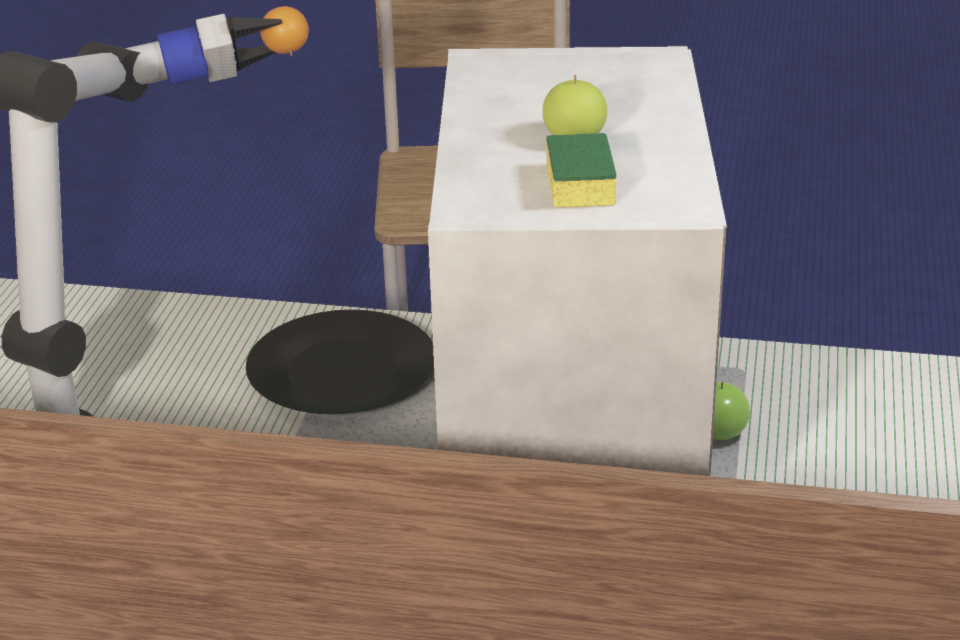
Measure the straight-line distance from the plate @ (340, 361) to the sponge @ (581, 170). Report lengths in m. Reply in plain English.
That's roughly 0.66 m.
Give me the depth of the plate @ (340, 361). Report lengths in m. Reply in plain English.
2.26 m, roughly.
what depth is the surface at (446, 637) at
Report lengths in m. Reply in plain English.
That's 1.52 m.
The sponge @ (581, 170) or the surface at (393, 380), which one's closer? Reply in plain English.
The sponge @ (581, 170) is in front.
